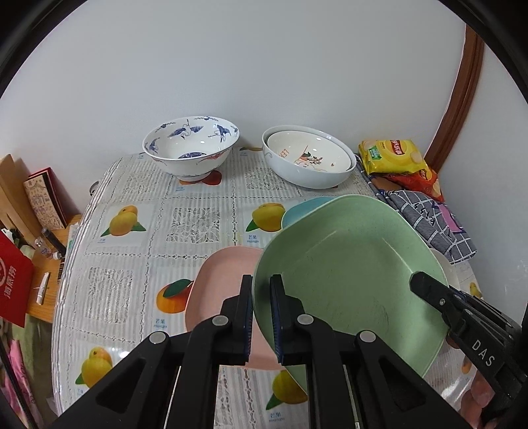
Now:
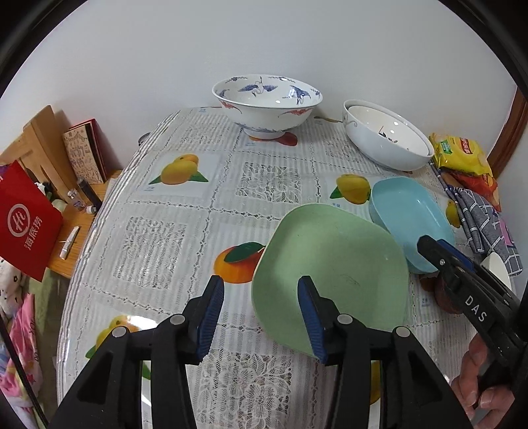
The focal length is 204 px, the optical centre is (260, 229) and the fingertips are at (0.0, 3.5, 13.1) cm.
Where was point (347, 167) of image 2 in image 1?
[267, 197]
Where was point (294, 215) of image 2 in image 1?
[213, 258]
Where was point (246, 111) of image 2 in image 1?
[170, 163]
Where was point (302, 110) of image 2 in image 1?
[217, 154]
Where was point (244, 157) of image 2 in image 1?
[174, 203]
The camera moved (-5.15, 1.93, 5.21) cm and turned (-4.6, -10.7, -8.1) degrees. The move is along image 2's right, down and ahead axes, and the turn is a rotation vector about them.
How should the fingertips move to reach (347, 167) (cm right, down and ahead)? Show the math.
Same point in image 1: (267, 197)
Lens distortion: too large to triangulate
Depth: about 29.0 cm
Right of the camera: about 13.8 cm
Down from the camera: about -9.8 cm
From the fingertips = (right, down, depth) - fingertips = (13.8, -9.8, 29.0) - (0.0, 3.5, 13.1) = (13.8, -13.3, 15.9) cm
If I closed now, would that point be between the fingertips? no
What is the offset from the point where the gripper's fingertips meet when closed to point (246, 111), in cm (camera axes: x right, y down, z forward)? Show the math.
Same point in image 1: (170, 163)
Lens distortion: too large to triangulate
Depth: about 24.0 cm
Right of the camera: about -1.9 cm
Down from the camera: about -16.0 cm
From the fingertips = (right, down, depth) - fingertips = (-1.9, -16.0, 24.0) - (0.0, 3.5, 13.1) = (-1.9, -19.5, 10.9) cm
If I closed now, would that point be between the fingertips? no
